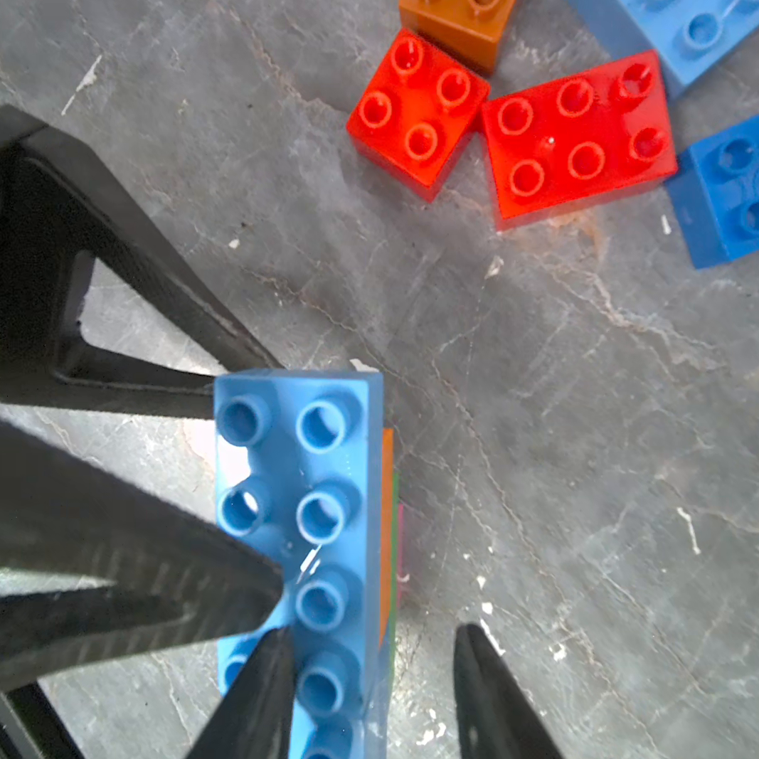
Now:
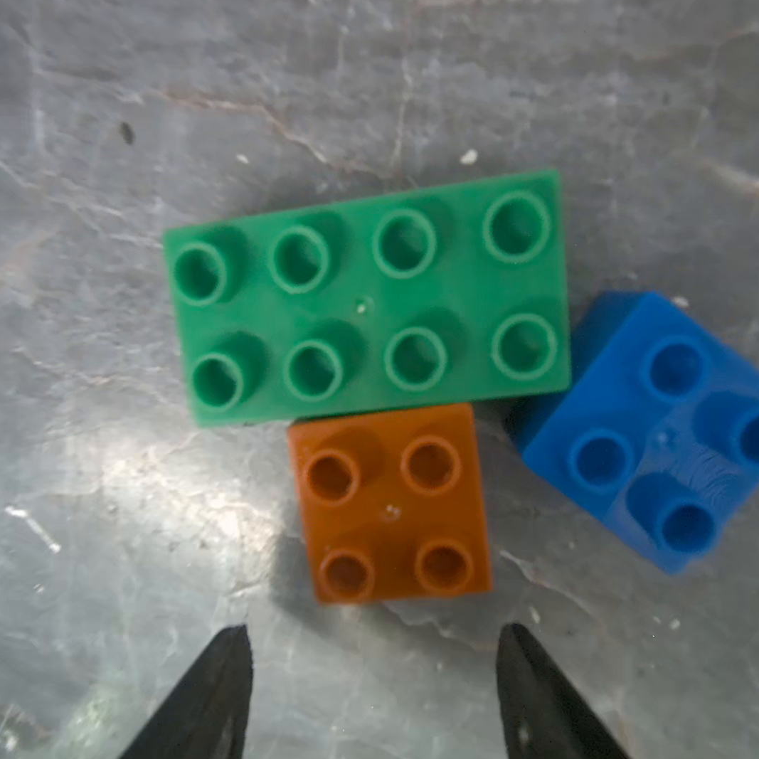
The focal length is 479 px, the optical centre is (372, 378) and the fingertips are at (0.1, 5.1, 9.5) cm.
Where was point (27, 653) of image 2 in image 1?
[621, 604]
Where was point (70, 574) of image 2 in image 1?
[695, 572]
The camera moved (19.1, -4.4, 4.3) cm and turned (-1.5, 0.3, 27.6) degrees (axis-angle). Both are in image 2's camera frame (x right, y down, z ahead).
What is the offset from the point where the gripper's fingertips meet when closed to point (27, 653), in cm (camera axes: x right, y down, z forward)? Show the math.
In image 1: (621, 604)
Lens distortion: small
With the camera's turn undone = (621, 604) rotated by (1.5, -0.3, -27.6) degrees = (688, 451)
Shift in x = 688 - 27 = 661 px
Pixels from centre = 688 - 372 = 316 px
Depth = (focal length · move right - pixels from centre · move ahead) / shift = (479 · 19.1 - 316 · 4.3) / 661 = (9148.9 - 1358.8) / 661 = 7790.1 / 661 = 11.8 cm
Right of the camera ≈ -8.5 cm
Down from the camera ≈ 6.3 cm
From the fingertips = (right, down, depth) - fingertips = (-8.5, 6.3, 11.8) - (0.1, 5.1, 9.5) = (-8.6, 1.2, 2.3) cm
If I closed now, would that point be between the fingertips? no
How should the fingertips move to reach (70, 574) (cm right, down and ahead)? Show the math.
In image 1: (695, 572)
Lens distortion: small
With the camera's turn undone = (695, 572) rotated by (1.5, -0.3, -27.6) degrees = (739, 389)
Shift in x = 739 - 70 = 669 px
Pixels from centre = 739 - 372 = 367 px
Depth = (focal length · move right - pixels from centre · move ahead) / shift = (479 · 19.1 - 367 · 4.3) / 669 = (9148.9 - 1578.1) / 669 = 7570.8 / 669 = 11.3 cm
Right of the camera ≈ -7.1 cm
Down from the camera ≈ 4.3 cm
From the fingertips = (right, down, depth) - fingertips = (-7.1, 4.3, 11.3) - (0.1, 5.1, 9.5) = (-7.2, -0.8, 1.8) cm
If I closed now, would that point be between the fingertips? no
